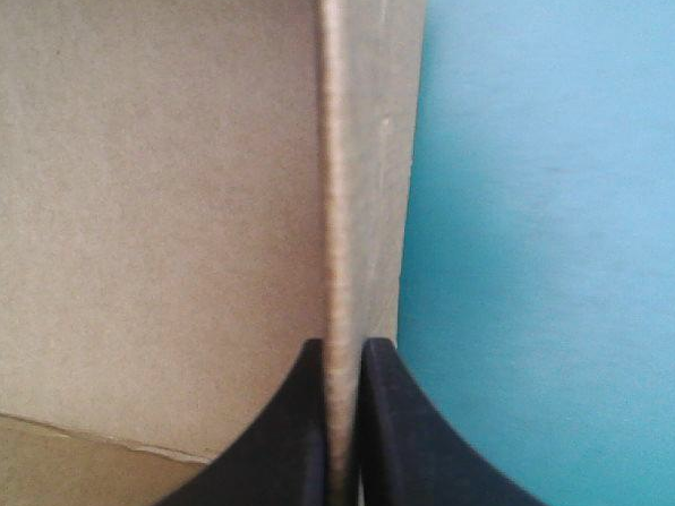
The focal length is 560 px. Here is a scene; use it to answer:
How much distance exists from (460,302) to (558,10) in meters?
0.107

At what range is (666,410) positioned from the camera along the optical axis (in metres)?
0.207

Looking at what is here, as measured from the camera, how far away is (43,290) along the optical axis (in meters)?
0.221

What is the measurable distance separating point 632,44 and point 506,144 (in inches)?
1.96

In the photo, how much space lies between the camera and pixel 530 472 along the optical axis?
0.722 ft

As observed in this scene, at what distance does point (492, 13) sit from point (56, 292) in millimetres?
191

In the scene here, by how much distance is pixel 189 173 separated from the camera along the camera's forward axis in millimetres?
197

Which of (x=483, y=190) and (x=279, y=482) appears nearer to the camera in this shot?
(x=279, y=482)

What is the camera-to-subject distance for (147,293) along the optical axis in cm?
21.1

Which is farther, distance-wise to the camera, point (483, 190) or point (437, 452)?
point (483, 190)

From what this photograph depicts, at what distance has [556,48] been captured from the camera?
188 mm

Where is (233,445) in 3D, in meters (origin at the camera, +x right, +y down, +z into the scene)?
(-0.014, 0.027, 0.080)

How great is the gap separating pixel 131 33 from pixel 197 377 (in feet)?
0.411

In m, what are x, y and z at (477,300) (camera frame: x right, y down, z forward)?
(0.053, 0.018, 0.211)

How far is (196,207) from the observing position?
199 millimetres

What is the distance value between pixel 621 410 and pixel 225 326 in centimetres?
14.9

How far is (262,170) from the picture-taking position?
190 mm

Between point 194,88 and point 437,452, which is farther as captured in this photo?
point 194,88

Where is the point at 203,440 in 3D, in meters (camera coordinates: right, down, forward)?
(-0.051, 0.072, 0.219)

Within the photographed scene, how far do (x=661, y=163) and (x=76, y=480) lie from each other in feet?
0.766

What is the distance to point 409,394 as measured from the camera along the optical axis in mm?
95
